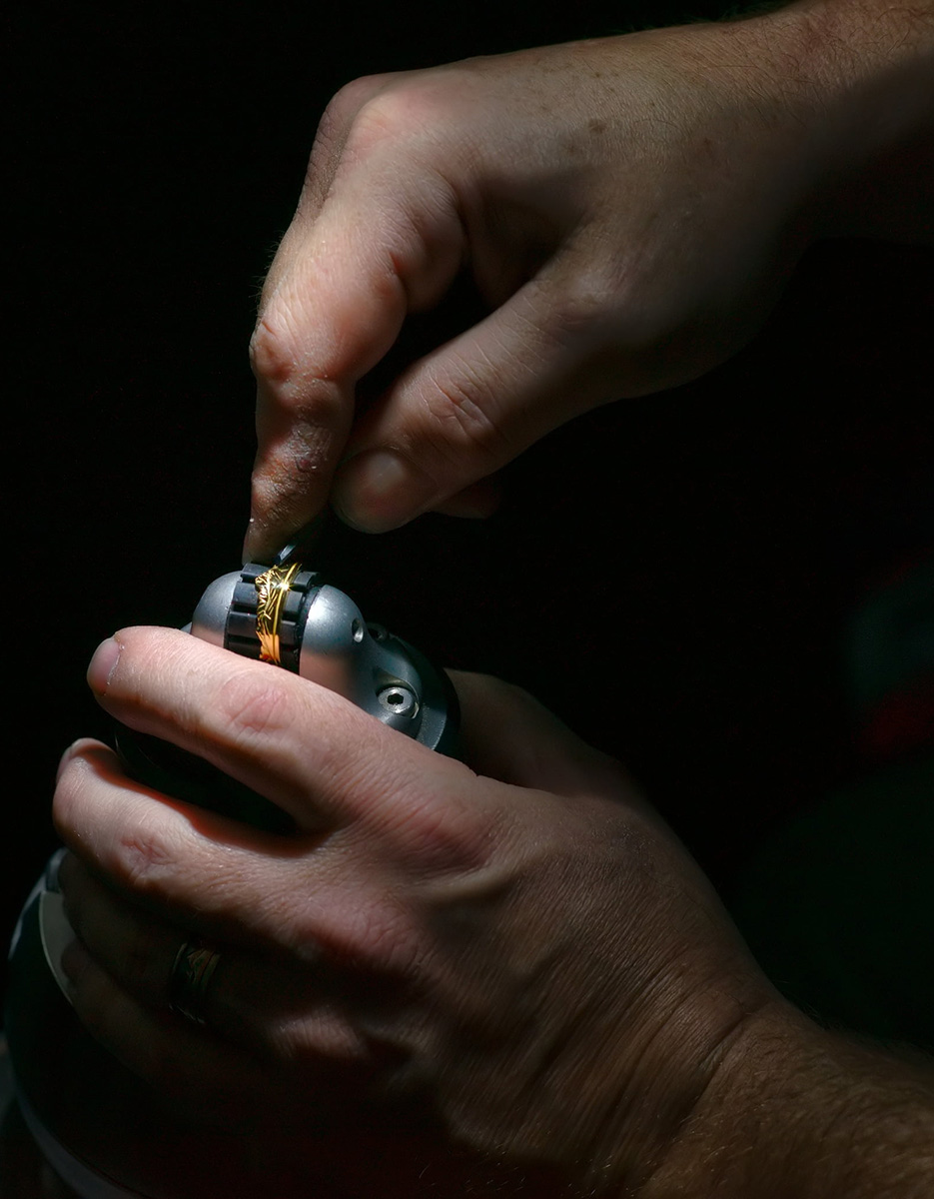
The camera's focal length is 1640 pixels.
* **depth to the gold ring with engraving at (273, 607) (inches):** 12.8
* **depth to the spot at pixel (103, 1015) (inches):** 13.3
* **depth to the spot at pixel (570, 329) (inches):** 13.5
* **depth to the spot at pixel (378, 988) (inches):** 12.4
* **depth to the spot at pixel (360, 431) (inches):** 14.0
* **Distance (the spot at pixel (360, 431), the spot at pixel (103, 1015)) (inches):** 5.2
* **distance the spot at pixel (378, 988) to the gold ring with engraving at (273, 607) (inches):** 3.0
